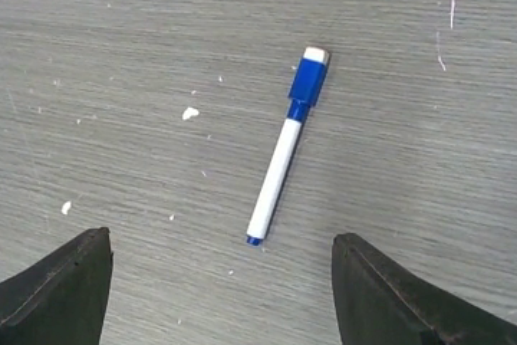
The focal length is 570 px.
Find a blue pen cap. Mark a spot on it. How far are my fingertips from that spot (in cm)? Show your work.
Where the fingertips would meet: pixel (219, 242), depth ≈ 14.9 cm
Blue pen cap: pixel (313, 66), depth ≈ 29.7 cm
Forward = object depth − fingertip depth = 29.7 − 14.9 = 14.8 cm
Right of the fingertips ≈ 4.7 cm
Down from the fingertips ≈ -7.5 cm
Total distance = √(forward² + right² + down²) = √(14.8² + 4.7² + (-7.5)²) = 17.2 cm
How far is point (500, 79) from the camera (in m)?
0.271
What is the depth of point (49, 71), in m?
0.385
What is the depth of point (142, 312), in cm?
34.1
